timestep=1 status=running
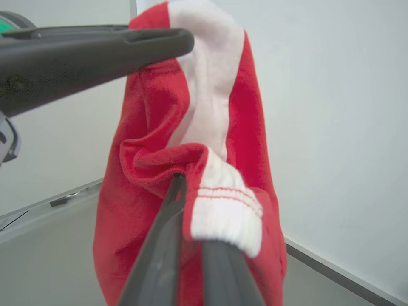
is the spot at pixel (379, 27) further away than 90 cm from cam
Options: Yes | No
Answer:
No
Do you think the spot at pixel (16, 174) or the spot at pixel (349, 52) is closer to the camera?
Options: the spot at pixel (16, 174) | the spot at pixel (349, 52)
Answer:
the spot at pixel (349, 52)
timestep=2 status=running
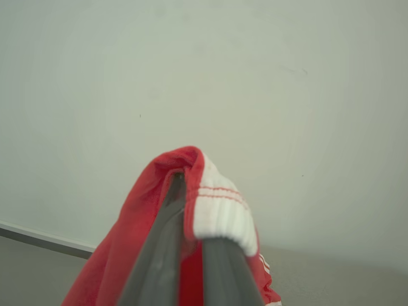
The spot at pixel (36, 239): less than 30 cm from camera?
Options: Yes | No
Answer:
No
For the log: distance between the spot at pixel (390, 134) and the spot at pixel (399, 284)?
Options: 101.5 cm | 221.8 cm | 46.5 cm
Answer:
46.5 cm
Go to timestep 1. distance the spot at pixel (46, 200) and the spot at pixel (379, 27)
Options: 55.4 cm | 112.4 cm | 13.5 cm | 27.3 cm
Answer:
112.4 cm
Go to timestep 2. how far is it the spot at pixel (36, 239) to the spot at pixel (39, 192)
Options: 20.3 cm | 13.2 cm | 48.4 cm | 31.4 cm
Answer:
20.3 cm
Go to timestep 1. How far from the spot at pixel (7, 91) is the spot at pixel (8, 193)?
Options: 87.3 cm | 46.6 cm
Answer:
87.3 cm
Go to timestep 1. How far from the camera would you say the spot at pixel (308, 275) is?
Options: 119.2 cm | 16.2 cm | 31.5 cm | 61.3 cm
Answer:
61.3 cm
